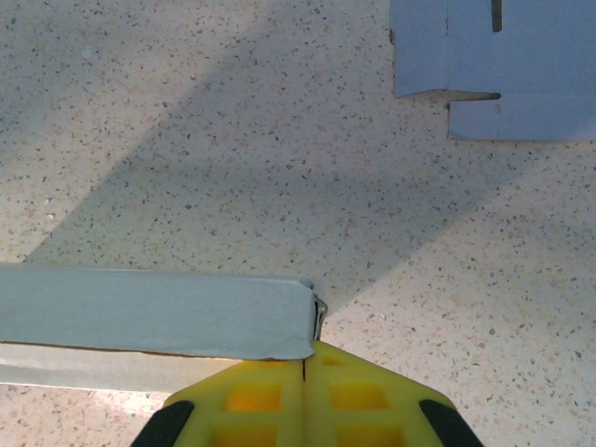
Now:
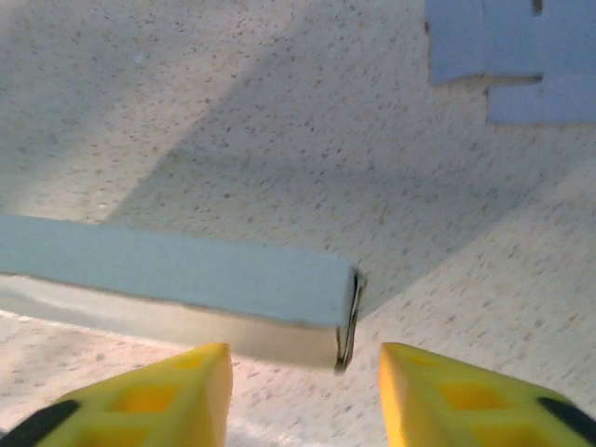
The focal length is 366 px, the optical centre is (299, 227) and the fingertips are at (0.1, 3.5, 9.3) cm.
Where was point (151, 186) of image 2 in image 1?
[105, 195]
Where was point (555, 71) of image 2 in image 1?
[512, 89]
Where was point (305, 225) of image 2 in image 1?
[270, 238]
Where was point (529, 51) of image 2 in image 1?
[488, 69]
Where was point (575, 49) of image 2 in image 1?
[530, 69]
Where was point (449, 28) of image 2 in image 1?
[413, 40]
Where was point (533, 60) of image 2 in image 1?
[492, 77]
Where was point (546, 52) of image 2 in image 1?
[504, 70]
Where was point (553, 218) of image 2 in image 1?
[507, 231]
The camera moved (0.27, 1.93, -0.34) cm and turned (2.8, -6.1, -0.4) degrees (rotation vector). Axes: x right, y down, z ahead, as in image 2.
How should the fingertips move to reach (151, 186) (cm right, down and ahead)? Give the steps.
In image 1: (105, 195)
Lens distortion: small
Corrected for the turn = (105, 195) rotated by (-2.8, 6.1, 0.4) degrees = (153, 213)
Parallax in y = 213 − 186 = 27 px
Pixels from centre = 213 − 227 = -14 px
Depth = (focal length × move down − pixels from centre × move ahead) / parallax = (366 × 1.93 − (-14) × (-0.34)) / 27 = (706.38 − 4.76) / 27 = 701.62 / 27 = 26.0 cm
Right of the camera = (x − centre x) × depth / focal length = (151 − 299) × 26.0 / 366 = -10.5 cm
Down from the camera = (y − centre y) × depth / focal length = (186 − 227) × 26.0 / 366 = -2.9 cm
Offset = (right, down, depth) − fingertips = (-10.5, -2.9, 26.0) − (0.1, 3.5, 9.3) = (-10.6, -6.4, 16.7) cm
Would closing now pinch that exact spot? no
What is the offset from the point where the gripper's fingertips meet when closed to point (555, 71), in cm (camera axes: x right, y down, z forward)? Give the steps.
In image 1: (512, 89)
Lens distortion: small
Corrected for the turn = (512, 89) rotated by (-2.8, 6.1, 0.4) degrees = (564, 102)
Parallax in y = 102 − 71 = 31 px
Pixels from centre = 102 − 227 = -125 px
Depth = (focal length × move down − pixels from centre × move ahead) / parallax = (366 × 1.93 − (-125) × (-0.34)) / 31 = (706.38 − 42.5) / 31 = 663.88 / 31 = 21.4 cm
Right of the camera ≈ 15.2 cm
Down from the camera ≈ -9.3 cm
Offset = (right, down, depth) − fingertips = (15.2, -9.3, 21.4) − (0.1, 3.5, 9.3) = (15.1, -12.8, 12.1) cm
Would closing now pinch that exact spot? no
